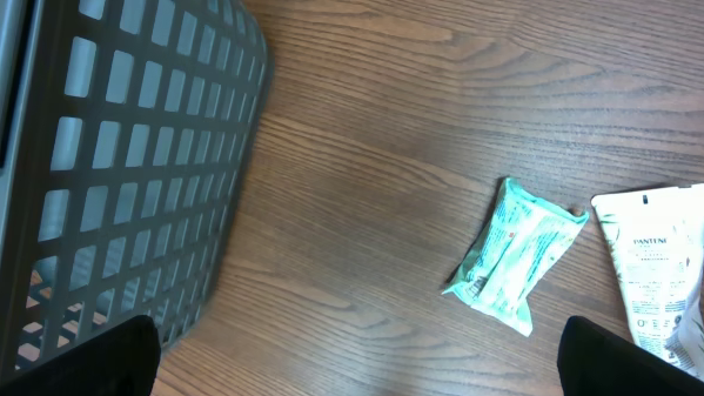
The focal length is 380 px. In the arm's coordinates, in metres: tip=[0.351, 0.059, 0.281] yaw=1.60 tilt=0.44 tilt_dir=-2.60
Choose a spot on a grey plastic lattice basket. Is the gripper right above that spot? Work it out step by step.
Grey plastic lattice basket: pixel (136, 73)
Spot straight below the gripper: (417, 215)
Offset right in the image ≈ -0.138 m
Offset up in the image ≈ 0.094 m
Image right, in the arm's axes = (cos(yaw), sin(yaw)) = (cos(1.60), sin(1.60)) = (-0.029, 1.000)
Image up, in the arm's axes = (-sin(yaw), cos(yaw)) = (-1.000, -0.029)
Move = offset right · image right + offset up · image up = -0.138 · (-0.029, 1.000) + 0.094 · (-1.000, -0.029) = (-0.090, -0.141) m
Goal = tip + move = (0.351, 0.059) + (-0.090, -0.141) = (0.261, -0.082) m
Length of the move = √((-0.090)² + (-0.141)²) = 0.167 m
Lined up (within 0.02 m)? 0.167 ≥ 0.02, so no
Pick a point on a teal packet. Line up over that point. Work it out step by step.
Teal packet: pixel (531, 230)
Spot straight below the gripper: (417, 215)
Offset right in the image ≈ 0.103 m
Offset up in the image ≈ -0.009 m
Image right, in the arm's axes = (cos(yaw), sin(yaw)) = (cos(1.60), sin(1.60)) = (-0.029, 1.000)
Image up, in the arm's axes = (-sin(yaw), cos(yaw)) = (-1.000, -0.029)
Move = offset right · image right + offset up · image up = 0.103 · (-0.029, 1.000) + (-0.009) · (-1.000, -0.029) = (0.006, 0.103) m
Goal = tip + move = (0.351, 0.059) + (0.006, 0.103) = (0.357, 0.162) m
Length of the move = √(0.006² + 0.103²) = 0.103 m
Lined up before moving (within 0.02 m)? 0.103 ≥ 0.02, so no
